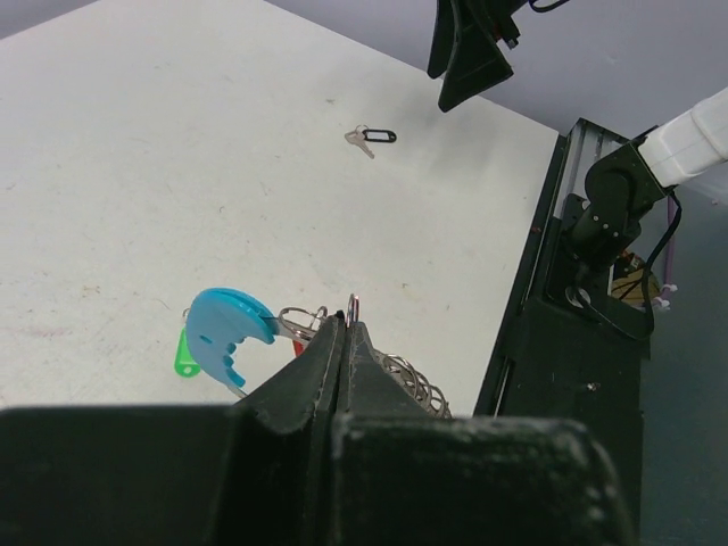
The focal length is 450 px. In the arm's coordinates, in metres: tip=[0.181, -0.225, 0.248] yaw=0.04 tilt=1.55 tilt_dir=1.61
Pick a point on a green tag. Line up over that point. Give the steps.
Green tag: at (183, 366)
Going straight down, the gripper lands at: (293, 491)
Error right in the image ≈ -0.101 m
Error up in the image ≈ 0.087 m
Image right, in the arm's axes = (cos(yaw), sin(yaw)) = (cos(0.04), sin(0.04)) = (0.999, 0.040)
Image up, in the arm's axes = (-sin(yaw), cos(yaw)) = (-0.040, 0.999)
Move = error right * image right + error up * image up = -0.101 * (0.999, 0.040) + 0.087 * (-0.040, 0.999) = (-0.104, 0.083) m
Target = tip + move = (0.181, -0.225) + (-0.104, 0.083) = (0.077, -0.142) m
Length of the move = sqrt((-0.104)^2 + 0.083^2) = 0.133 m
Lined up before moving (within 0.02 m)? 0.133 >= 0.02, so no
